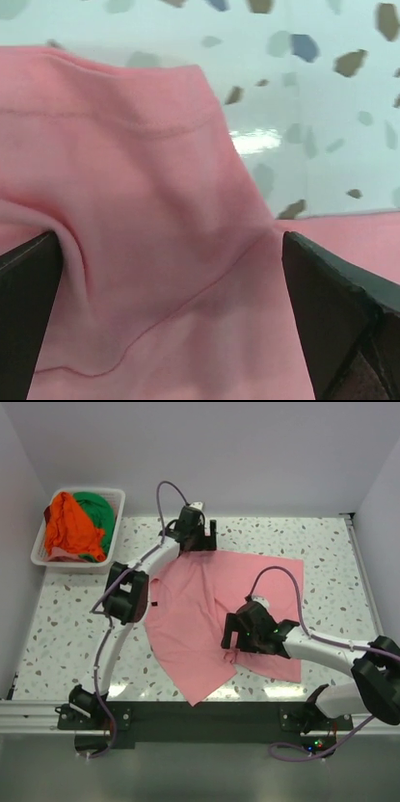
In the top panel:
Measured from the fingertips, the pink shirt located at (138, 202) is 2 centimetres away.
